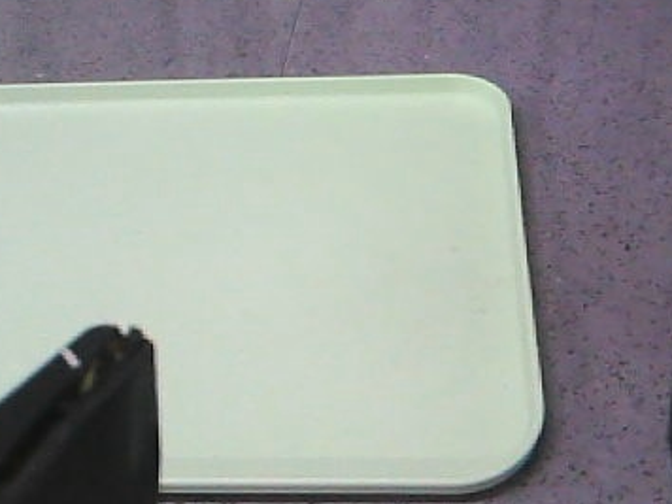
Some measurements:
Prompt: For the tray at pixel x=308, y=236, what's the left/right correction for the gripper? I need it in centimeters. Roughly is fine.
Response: left: 4cm

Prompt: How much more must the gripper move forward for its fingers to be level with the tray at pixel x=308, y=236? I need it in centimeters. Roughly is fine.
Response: 30cm

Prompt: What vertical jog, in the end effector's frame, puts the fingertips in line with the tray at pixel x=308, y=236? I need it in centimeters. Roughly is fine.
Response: down: 13cm

